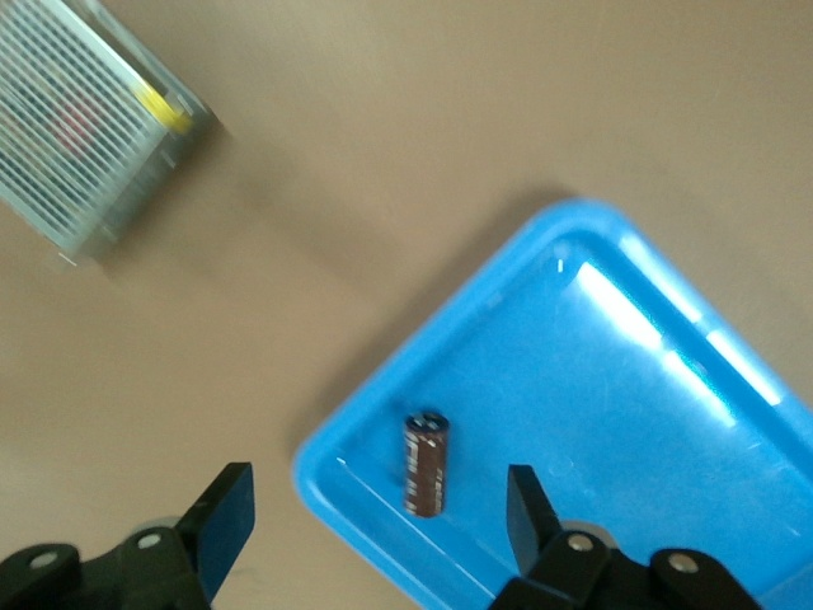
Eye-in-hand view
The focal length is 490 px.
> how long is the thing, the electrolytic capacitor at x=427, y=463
Roughly 6.5 cm
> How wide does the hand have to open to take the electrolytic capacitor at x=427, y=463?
Roughly 2.5 cm
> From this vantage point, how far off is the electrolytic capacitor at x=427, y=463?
Roughly 29.9 cm
